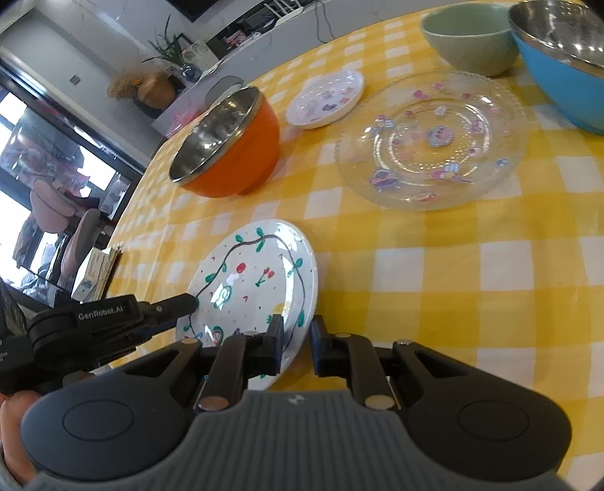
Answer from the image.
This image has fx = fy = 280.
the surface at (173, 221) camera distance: 15.2 inches
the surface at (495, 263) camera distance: 4.9 inches
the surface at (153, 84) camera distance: 72.6 inches
